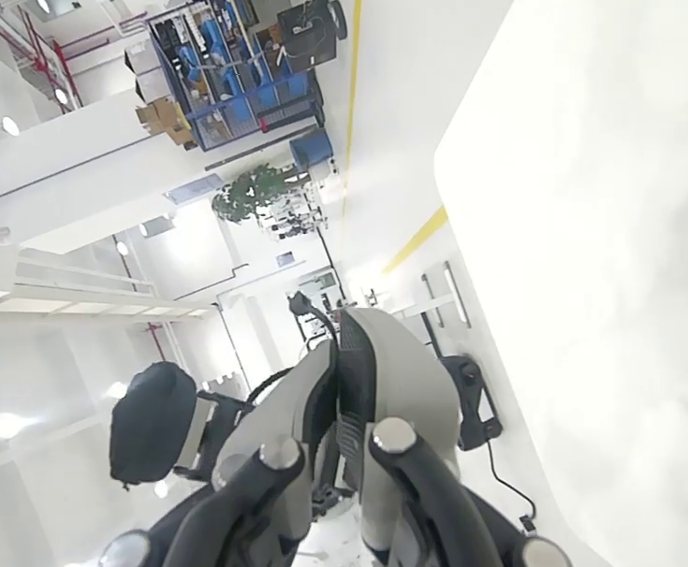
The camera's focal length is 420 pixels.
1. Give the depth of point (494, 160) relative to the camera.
I'd estimate 45.6 centimeters.
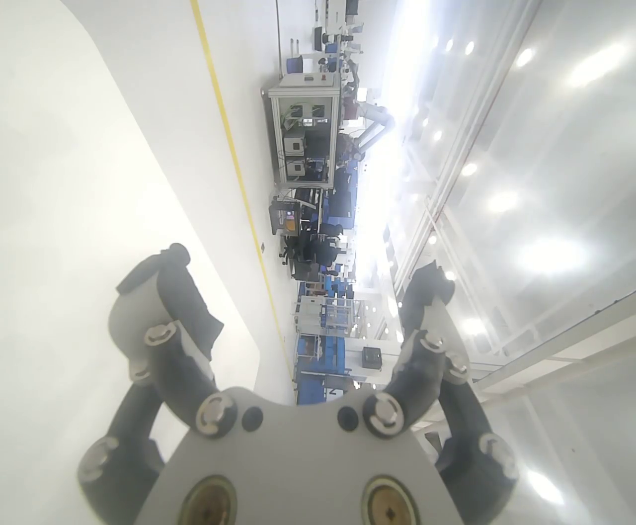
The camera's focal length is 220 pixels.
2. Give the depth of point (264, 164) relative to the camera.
I'd estimate 286.9 centimeters.
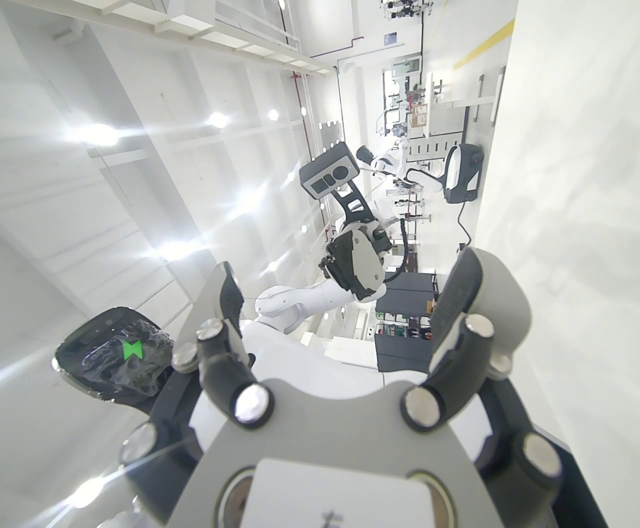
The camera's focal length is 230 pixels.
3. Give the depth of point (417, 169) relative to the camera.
I'd estimate 281.3 centimeters.
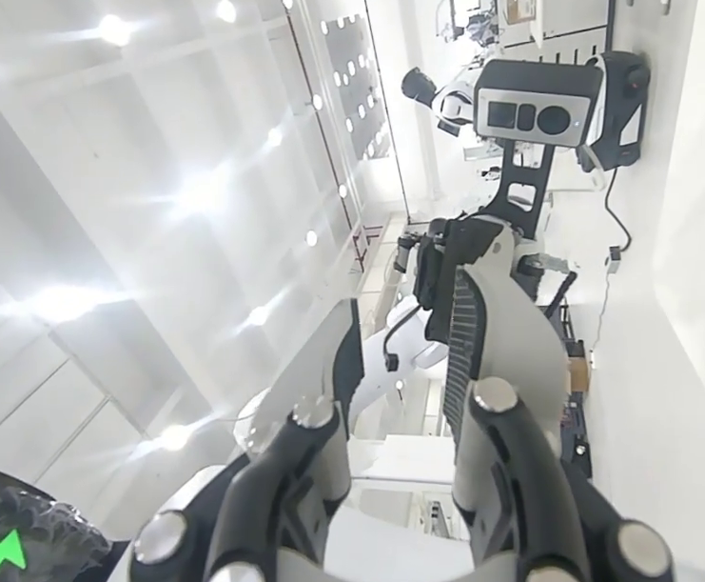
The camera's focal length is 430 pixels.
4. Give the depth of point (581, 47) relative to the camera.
I'd estimate 306.0 centimeters.
